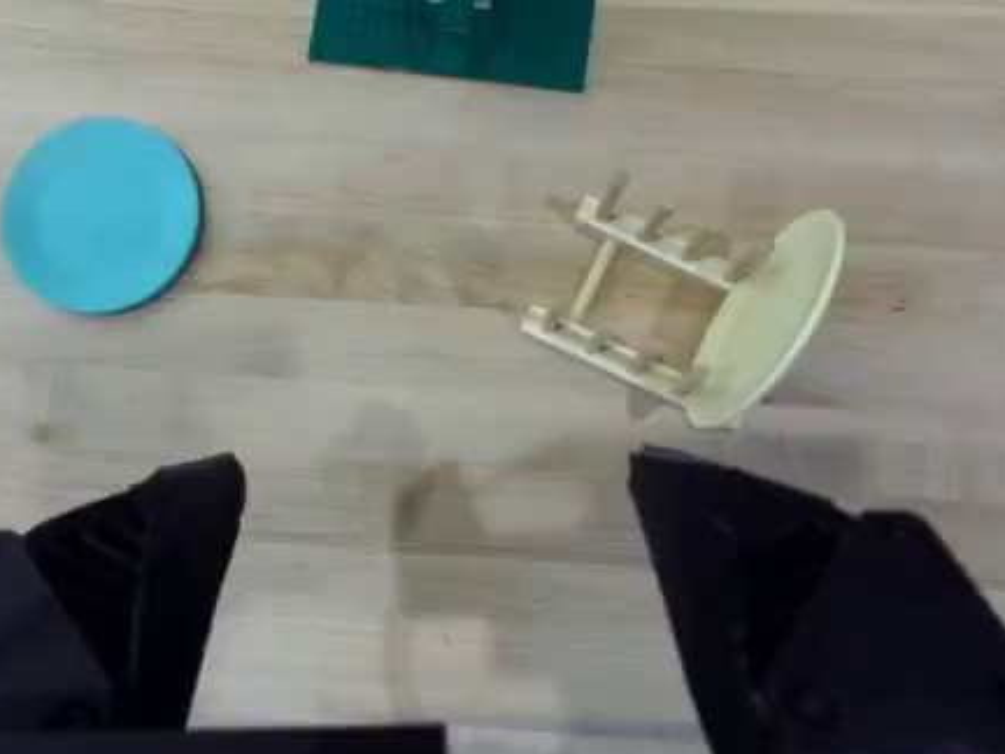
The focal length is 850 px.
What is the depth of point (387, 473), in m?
0.466
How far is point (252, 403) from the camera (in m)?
0.473
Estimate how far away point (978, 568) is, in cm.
44.7
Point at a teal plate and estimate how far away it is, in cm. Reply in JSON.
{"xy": [103, 208], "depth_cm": 48.7}
